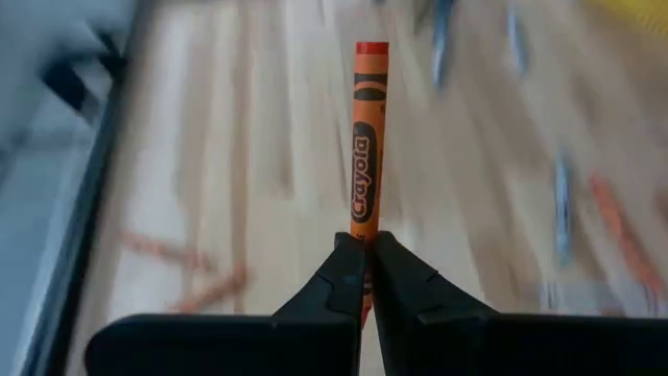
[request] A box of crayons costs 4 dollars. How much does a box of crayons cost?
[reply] 4 dollars
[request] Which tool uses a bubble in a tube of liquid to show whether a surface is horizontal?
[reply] A spirit level
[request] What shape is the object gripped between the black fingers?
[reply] It is a long, thin cylinder.
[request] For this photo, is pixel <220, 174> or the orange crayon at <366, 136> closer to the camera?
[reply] That would be the orange crayon at <366, 136>.
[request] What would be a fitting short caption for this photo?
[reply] Gripper holding an orange Crayola crayon
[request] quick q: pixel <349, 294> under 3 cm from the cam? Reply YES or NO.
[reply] NO
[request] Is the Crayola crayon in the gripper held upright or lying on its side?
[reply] Held upright
